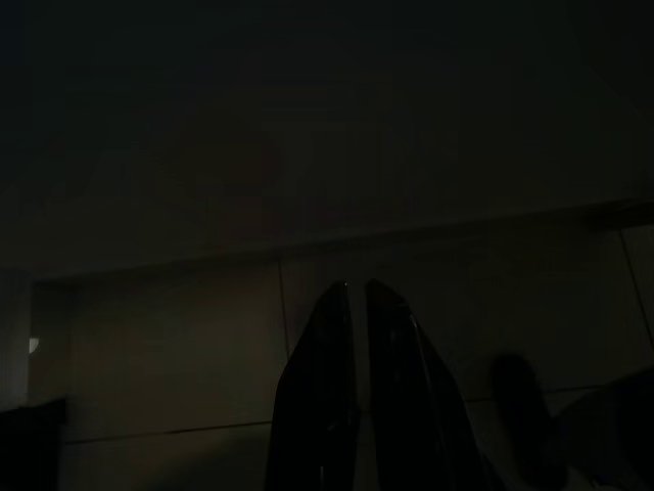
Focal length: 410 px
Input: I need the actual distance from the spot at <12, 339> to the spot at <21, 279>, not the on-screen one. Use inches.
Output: About 3.6in.
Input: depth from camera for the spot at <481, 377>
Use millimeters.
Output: About 622mm.
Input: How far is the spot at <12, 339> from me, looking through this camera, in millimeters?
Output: About 604mm.
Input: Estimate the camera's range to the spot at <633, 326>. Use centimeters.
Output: About 62.7cm.
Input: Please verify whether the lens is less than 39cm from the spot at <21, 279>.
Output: No.
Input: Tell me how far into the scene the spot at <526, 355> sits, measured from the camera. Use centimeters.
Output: About 62.6cm.
